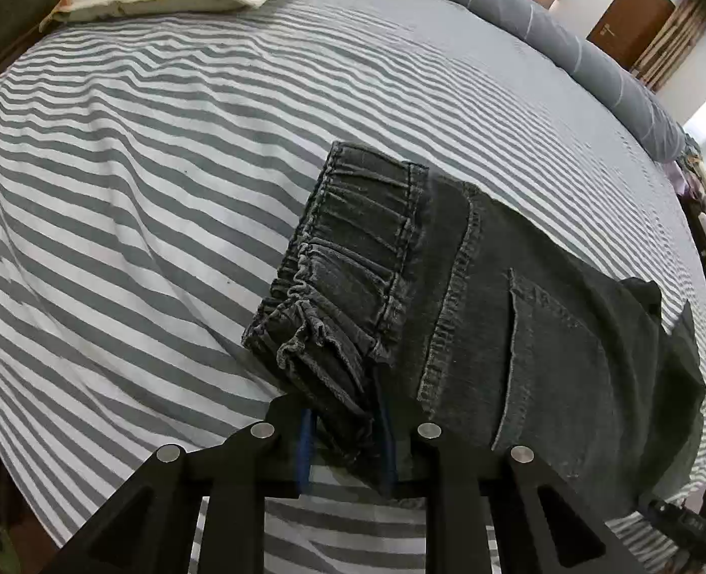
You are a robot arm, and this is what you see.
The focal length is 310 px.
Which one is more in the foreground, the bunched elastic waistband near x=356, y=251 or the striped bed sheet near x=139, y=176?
the bunched elastic waistband

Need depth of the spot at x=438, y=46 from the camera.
321 mm

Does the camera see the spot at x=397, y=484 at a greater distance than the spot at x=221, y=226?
nope

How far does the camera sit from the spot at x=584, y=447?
145 mm

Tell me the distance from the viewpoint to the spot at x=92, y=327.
115 mm

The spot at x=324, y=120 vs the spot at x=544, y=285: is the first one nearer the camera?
nope

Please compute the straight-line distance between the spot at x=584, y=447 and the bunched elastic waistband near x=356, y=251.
199 mm

